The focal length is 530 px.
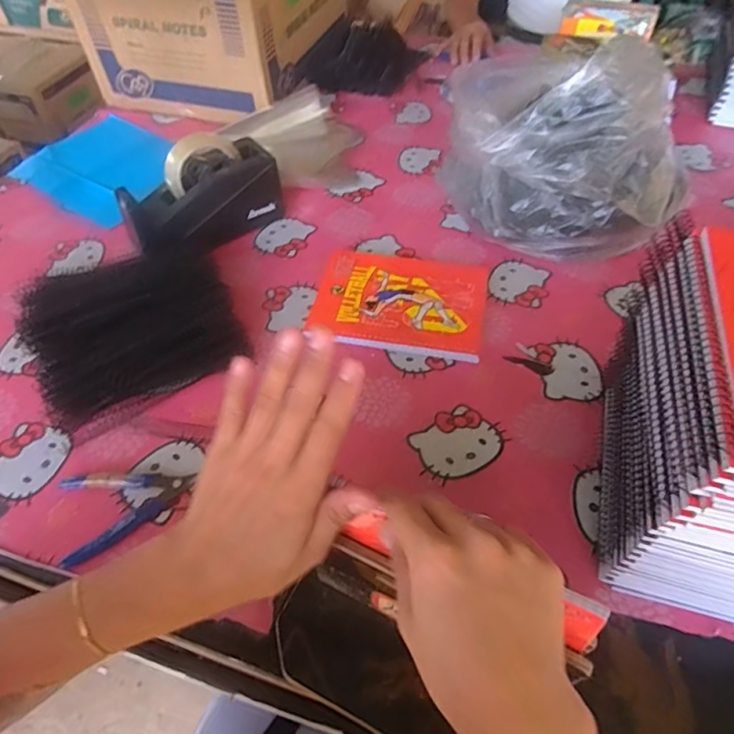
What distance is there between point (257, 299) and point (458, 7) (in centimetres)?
108.6

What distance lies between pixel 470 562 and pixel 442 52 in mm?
1126

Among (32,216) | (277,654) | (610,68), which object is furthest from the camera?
(32,216)

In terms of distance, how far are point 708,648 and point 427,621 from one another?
0.965ft

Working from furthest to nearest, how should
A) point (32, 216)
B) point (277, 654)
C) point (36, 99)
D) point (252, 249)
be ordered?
1. point (36, 99)
2. point (32, 216)
3. point (252, 249)
4. point (277, 654)

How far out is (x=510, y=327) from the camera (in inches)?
24.27

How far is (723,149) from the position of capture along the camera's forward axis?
866 millimetres

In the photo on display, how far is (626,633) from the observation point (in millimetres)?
414

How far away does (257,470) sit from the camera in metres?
0.32

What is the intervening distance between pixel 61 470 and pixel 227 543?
11.70 inches

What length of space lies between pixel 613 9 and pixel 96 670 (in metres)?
1.75

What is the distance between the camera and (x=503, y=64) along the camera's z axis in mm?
750

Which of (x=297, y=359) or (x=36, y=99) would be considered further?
(x=36, y=99)

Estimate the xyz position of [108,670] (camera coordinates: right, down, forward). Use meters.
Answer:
(-0.591, 0.695, 1.205)

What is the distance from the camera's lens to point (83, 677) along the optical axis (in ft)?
3.94

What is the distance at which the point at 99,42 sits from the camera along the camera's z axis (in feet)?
2.99

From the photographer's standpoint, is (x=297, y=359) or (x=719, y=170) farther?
(x=719, y=170)

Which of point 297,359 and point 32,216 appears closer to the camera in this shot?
point 297,359

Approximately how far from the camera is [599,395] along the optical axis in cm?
55.1

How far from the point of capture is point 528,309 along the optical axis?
0.64m

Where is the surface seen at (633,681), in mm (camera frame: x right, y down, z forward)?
(198, 235, 393)

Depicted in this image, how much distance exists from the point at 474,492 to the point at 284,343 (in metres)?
0.26

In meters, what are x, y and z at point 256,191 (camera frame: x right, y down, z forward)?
(-0.147, -0.235, 0.705)
